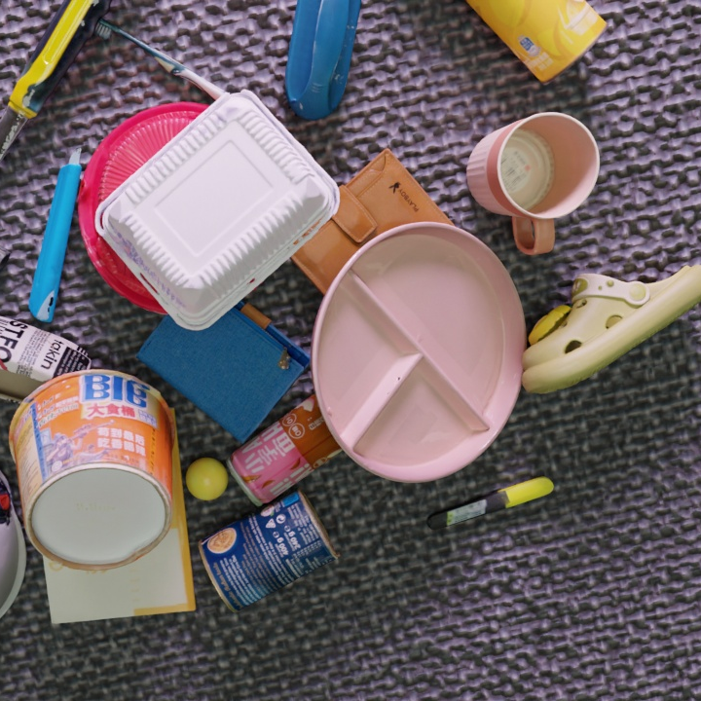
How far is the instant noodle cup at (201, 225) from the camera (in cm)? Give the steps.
Edges: (138, 280), (297, 140)
Actual span across the view ≈ 16.9 cm
Apparent span = sqrt((297 - 138)^2 + (280 - 140)^2) = 212 px
Focal length ≈ 890 px
Distance from the camera = focal length * actual span / apparent span = 890 * 16.9 / 212 = 70.9 cm
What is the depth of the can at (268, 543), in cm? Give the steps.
Edges: (210, 580), (320, 524)
Actual span across the view ≈ 11.6 cm
Apparent span = sqrt((320 - 210)^2 + (580 - 524)^2) = 123 px
Distance from the camera = focal length * actual span / apparent span = 890 * 11.6 / 123 = 83.9 cm
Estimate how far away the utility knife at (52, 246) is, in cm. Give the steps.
Edges: (75, 147), (40, 322)
Actual span across the view ≈ 16.2 cm
Apparent span = sqrt((75 - 40)^2 + (322 - 147)^2) = 178 px
Distance from the camera = focal length * actual span / apparent span = 890 * 16.2 / 178 = 81.0 cm
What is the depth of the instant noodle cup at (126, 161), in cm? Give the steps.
Edges: (186, 102), (145, 310)
Actual span across the view ≈ 18.4 cm
Apparent span = sqrt((186 - 145)^2 + (310 - 102)^2) = 212 px
Distance from the camera = focal length * actual span / apparent span = 890 * 18.4 / 212 = 77.2 cm
